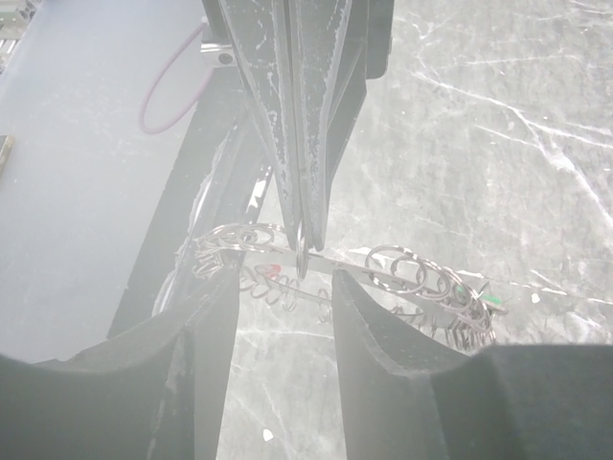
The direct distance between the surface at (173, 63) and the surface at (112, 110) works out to 10.0 centimeters.
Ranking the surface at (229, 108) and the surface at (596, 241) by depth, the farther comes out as the surface at (229, 108).
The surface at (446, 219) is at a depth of 36.9 centimeters.
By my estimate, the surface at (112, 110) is 52.9 centimeters from the camera.
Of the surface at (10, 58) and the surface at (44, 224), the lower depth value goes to the surface at (44, 224).
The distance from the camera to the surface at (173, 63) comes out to 52.5 centimeters.
